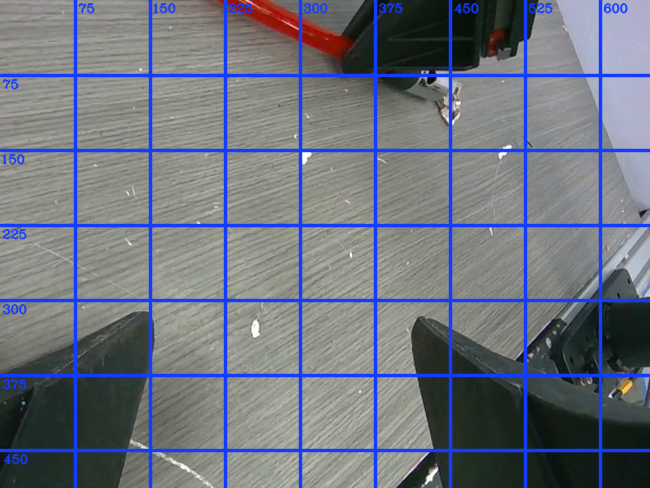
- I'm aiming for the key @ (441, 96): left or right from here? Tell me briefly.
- I'm going with right.
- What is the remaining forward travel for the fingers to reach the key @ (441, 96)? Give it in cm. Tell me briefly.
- Roughly 23.8 centimeters ahead of the tips.
